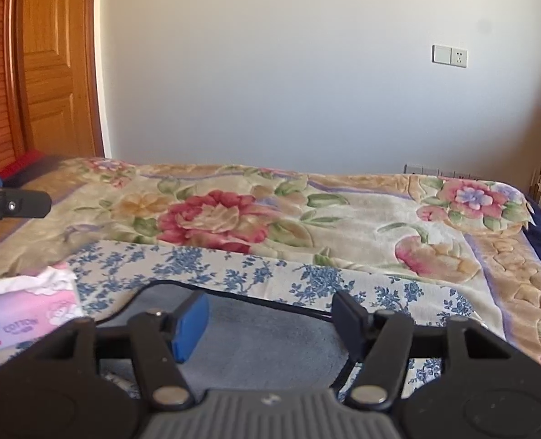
Prompt: How far does the camera sit from the surface at <224, 79>?
[1] 5.2ft
[2] 8.0ft
Response: [1] 5.2ft

Prompt: Along the viewing direction, how far away is the surface at <211, 58>?
[1] 9.6ft
[2] 5.1ft
Response: [2] 5.1ft

Prompt: For this image, determine the depth of the surface at <53, 168>.
[1] 0.7ft
[2] 2.9ft
[3] 1.2ft
[4] 1.8ft
Response: [2] 2.9ft

Prompt: How far does the surface at <252, 77> lie from the point of view of this shot?
[1] 3.1ft
[2] 5.0ft
Response: [2] 5.0ft

Prompt: How far does the camera sit from the surface at <68, 246>?
[1] 2.0ft
[2] 9.4ft
[3] 4.3ft
[4] 20.5ft
Response: [1] 2.0ft

Prompt: In terms of depth, which comes first from the camera: the surface at <77, 339> or the surface at <124, 40>?
[1] the surface at <124, 40>
[2] the surface at <77, 339>
Response: [2] the surface at <77, 339>

Prompt: Estimate, in the real 3D scene, the distance from the surface at <224, 79> to the surface at <68, 246>.
[1] 2.3ft
[2] 4.1ft
Response: [2] 4.1ft

